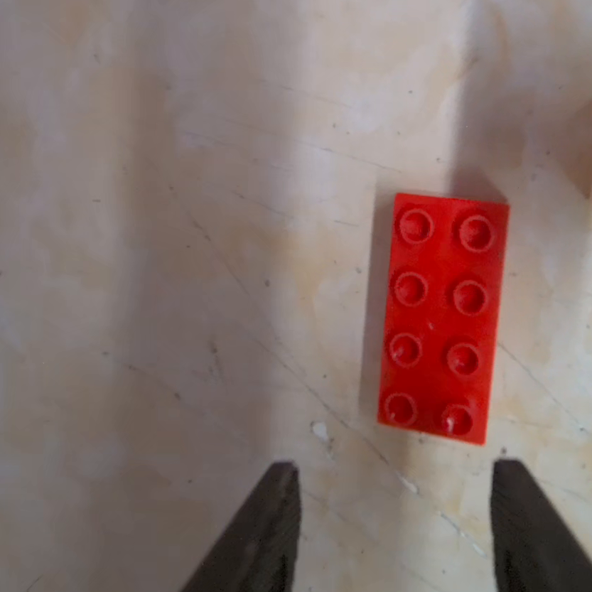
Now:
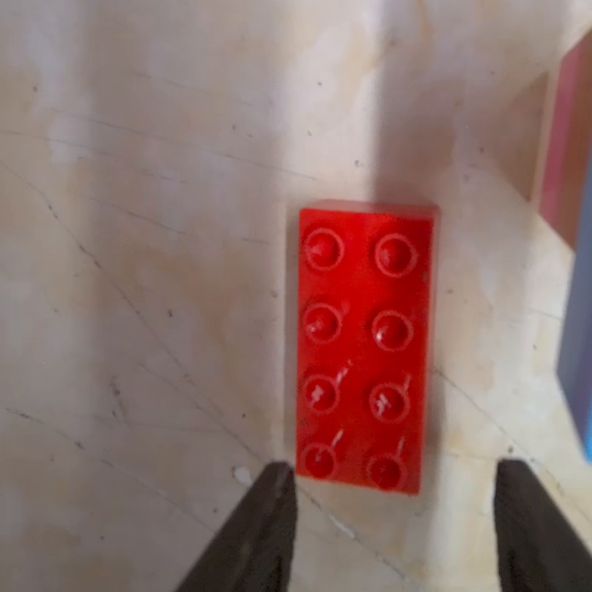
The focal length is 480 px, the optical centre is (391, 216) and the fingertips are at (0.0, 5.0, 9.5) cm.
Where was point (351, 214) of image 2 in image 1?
[439, 198]
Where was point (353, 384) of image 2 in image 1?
[434, 342]
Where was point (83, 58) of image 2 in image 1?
[210, 64]
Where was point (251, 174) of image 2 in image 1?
[347, 166]
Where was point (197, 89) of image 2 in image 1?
[305, 93]
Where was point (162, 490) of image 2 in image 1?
[247, 440]
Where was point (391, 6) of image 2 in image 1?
[476, 29]
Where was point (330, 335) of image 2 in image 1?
[417, 299]
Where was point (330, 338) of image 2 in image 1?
[417, 302]
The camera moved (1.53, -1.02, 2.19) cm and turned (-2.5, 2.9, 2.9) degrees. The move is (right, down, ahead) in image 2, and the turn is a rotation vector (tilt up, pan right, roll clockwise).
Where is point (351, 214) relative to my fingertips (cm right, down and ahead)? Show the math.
Match in image 1: (439, 198)
Lens distortion: small
With the camera's turn undone = (439, 198) rotated by (2.5, -2.9, -2.9) degrees = (413, 175)
Parallax in x = 413 - 351 = 62 px
Pixels from centre = 413 - 391 = 22 px
Depth = (focal length * move right - pixels from centre * move ahead) / parallax = (480 * 1.53 - 22 * 2.19) / 62 = (734.4 - 48.18) / 62 = 686.22 / 62 = 11.1 cm
Right of the camera = (x - centre x) * depth / focal length = (351 - 391) * 11.1 / 480 = -0.9 cm
Down from the camera = (y - centre y) * depth / focal length = (214 - 216) * 11.1 / 480 = 0.0 cm
From the fingertips = (right, down, depth) - fingertips = (-0.9, 0.0, 11.1) - (0.0, 5.0, 9.5) = (-0.9, -5.0, 1.6) cm
Would the fingertips close on that exact spot? no
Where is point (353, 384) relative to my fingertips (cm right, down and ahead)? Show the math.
Match in image 1: (434, 342)
Lens distortion: small
With the camera's turn undone = (434, 342) rotated by (2.5, -2.9, -2.9) degrees = (415, 318)
Parallax in y = 318 - 384 = -66 px
Pixels from centre = 318 - 216 = 102 px
Depth = (focal length * move down - pixels from centre * move ahead) / parallax = (480 * (-1.02) - 102 * 2.19) / (-66) = (-489.6 - 223.38) / (-66) = -712.98 / (-66) = 10.8 cm
Right of the camera ~ -0.9 cm
Down from the camera ~ 3.5 cm
From the fingertips = (right, down, depth) - fingertips = (-0.9, 3.5, 10.8) - (0.0, 5.0, 9.5) = (-0.9, -1.5, 1.3) cm
Would the fingertips close on that exact spot? no
